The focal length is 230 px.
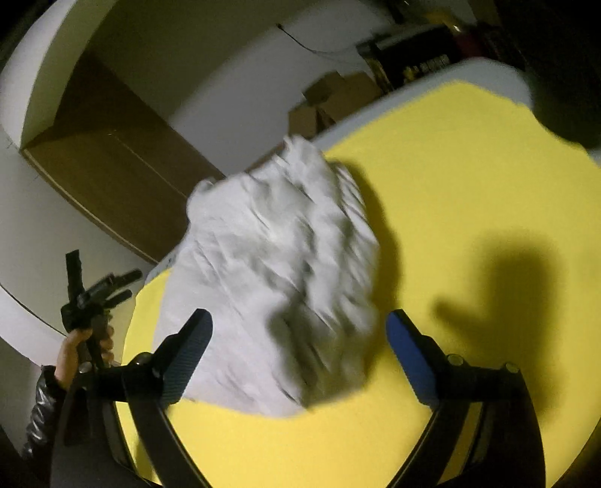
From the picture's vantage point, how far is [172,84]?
4.040 ft

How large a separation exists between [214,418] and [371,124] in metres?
0.57

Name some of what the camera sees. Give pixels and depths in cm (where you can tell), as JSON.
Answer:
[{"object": "jacket", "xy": [278, 278]}, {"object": "yellow cloth", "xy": [451, 210], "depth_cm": 21.8}]

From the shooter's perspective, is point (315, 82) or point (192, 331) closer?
point (192, 331)

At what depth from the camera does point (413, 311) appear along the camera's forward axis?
195 mm

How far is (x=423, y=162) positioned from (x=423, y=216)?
0.09 m

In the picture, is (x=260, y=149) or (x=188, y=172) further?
(x=260, y=149)

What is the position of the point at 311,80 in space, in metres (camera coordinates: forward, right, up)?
(1.331, 0.082, 1.187)

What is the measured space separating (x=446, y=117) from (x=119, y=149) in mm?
1512

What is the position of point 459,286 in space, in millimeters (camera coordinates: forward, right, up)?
(177, 148, -35)

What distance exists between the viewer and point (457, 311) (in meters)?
0.17

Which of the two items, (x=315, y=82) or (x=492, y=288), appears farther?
(x=315, y=82)

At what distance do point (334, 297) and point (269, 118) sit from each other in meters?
1.73

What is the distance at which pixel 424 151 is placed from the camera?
28.1 cm

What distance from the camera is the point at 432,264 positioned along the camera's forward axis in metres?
0.21

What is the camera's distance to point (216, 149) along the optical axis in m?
1.73

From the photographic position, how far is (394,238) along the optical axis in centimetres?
25.0

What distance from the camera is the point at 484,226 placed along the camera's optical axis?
0.603ft
